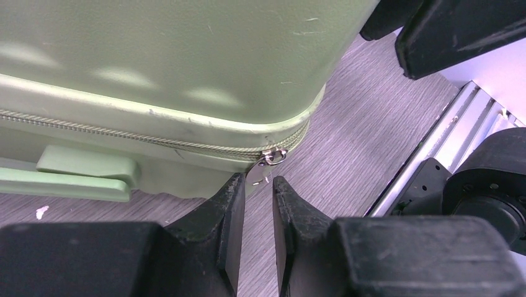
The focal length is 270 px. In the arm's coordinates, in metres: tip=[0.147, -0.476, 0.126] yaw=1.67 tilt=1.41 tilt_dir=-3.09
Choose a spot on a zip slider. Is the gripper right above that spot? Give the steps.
Zip slider: pixel (273, 157)
Spot straight below the gripper: (258, 182)
Offset right in the image ≈ -0.001 m
Offset up in the image ≈ -0.001 m
Image right, in the arm's axes = (cos(yaw), sin(yaw)) = (cos(1.67), sin(1.67)) = (-0.099, 0.995)
Image up, in the arm's axes = (-sin(yaw), cos(yaw)) = (-0.995, -0.099)
Move = offset right × image right + offset up × image up = -0.001 × (-0.099, 0.995) + (-0.001) × (-0.995, -0.099) = (0.001, -0.001) m
Goal = tip + move = (0.147, -0.476) + (0.001, -0.001) = (0.148, -0.477) m
Length of the move = √(0.001² + (-0.001)²) = 0.001 m
Lined up (within 0.02 m)? 0.001 < 0.02, so yes
